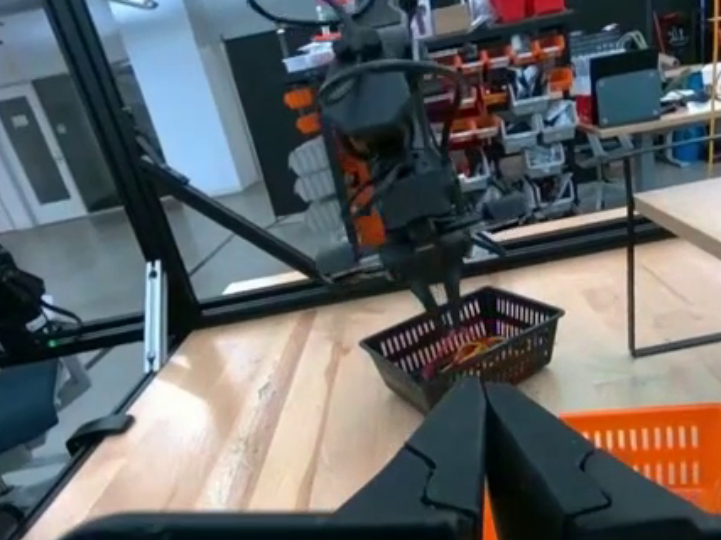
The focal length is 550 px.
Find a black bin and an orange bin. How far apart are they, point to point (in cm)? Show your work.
Black bin: pixel (504, 314), depth ≈ 55.1 cm
Orange bin: pixel (681, 444), depth ≈ 33.1 cm
Gap in the image plane ≈ 10.9 cm
Depth gap = 55.1 − 33.1 = 22.0 cm
Straight-line distance = √(gap in the image plane² + depth gap²) = √(10.9² + 22.0²) = 24.6 cm
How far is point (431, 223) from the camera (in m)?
0.45
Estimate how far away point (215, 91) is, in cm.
372.8
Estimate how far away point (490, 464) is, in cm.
8.7
